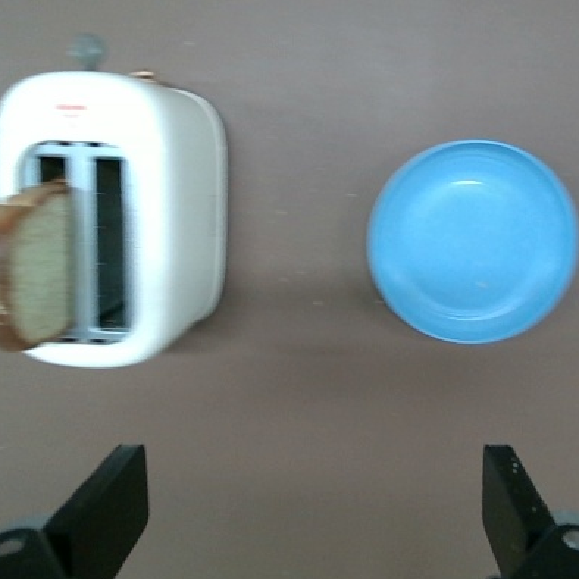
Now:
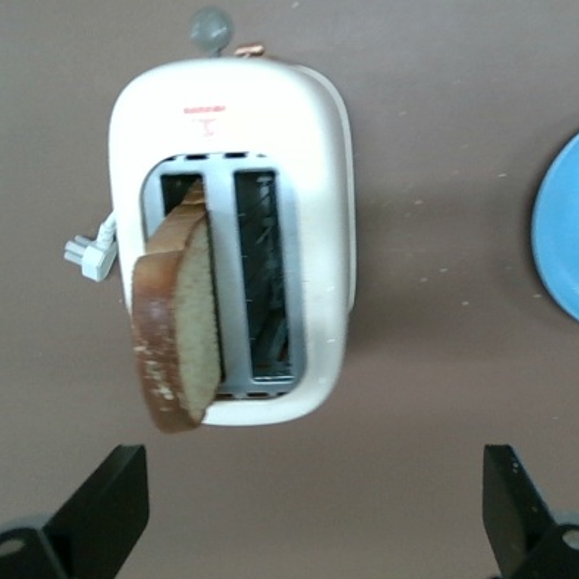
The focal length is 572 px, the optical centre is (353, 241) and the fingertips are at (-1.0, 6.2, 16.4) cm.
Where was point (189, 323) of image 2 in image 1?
[31, 263]
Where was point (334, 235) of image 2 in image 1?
[170, 216]
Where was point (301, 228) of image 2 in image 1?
[140, 206]
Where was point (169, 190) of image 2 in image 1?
[44, 169]
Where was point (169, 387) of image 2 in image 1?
[0, 304]
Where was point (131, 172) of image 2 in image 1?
[10, 151]
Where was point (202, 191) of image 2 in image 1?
[65, 171]
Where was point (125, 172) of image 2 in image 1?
[5, 151]
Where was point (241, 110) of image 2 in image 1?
[99, 110]
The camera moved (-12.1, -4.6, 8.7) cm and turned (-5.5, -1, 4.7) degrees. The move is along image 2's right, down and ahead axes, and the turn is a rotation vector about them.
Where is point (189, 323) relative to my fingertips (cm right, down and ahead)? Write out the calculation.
Match in image 1: (31, 263)
Lens distortion: small
With the camera's turn undone = (31, 263) rotated by (5.5, 1, -4.7) degrees = (45, 234)
Shift in x = 45 - 189 = -144 px
Pixels from centre = 45 - 353 = -308 px
Depth = (focal length × move right - pixels from centre × move ahead) / shift = (572 × (-12.1) - (-308) × 8.7) / (-144) = (-6921.2 - (-2679.6)) / (-144) = -4241.6 / (-144) = 29.5 cm
Right of the camera = (x - centre x) × depth / focal length = (189 - 353) × 29.5 / 572 = -8.5 cm
Down from the camera = (y - centre y) × depth / focal length = (323 - 241) × 29.5 / 572 = 4.2 cm
From the fingertips = (right, down, depth) - fingertips = (-8.5, 4.2, 29.5) - (-1.0, 6.2, 16.4) = (-7.5, -2.0, 13.1) cm
Would the fingertips close on that exact spot? no
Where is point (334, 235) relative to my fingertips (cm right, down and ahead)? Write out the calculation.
Match in image 1: (170, 216)
Lens distortion: small
With the camera's turn undone = (170, 216) rotated by (5.5, 1, -4.7) degrees = (176, 176)
Shift in x = 176 - 334 = -158 px
Pixels from centre = 176 - 353 = -177 px
Depth = (focal length × move right - pixels from centre × move ahead) / shift = (572 × (-12.1) - (-177) × 8.7) / (-158) = (-6921.2 - (-1539.9)) / (-158) = -5381.3 / (-158) = 34.1 cm
Right of the camera = (x - centre x) × depth / focal length = (334 - 353) × 34.1 / 572 = -1.1 cm
Down from the camera = (y - centre y) × depth / focal length = (235 - 241) × 34.1 / 572 = -0.4 cm
From the fingertips = (right, down, depth) - fingertips = (-1.1, -0.4, 34.1) - (-1.0, 6.2, 16.4) = (-0.1, -6.6, 17.7) cm
Would the fingertips close on that exact spot? no
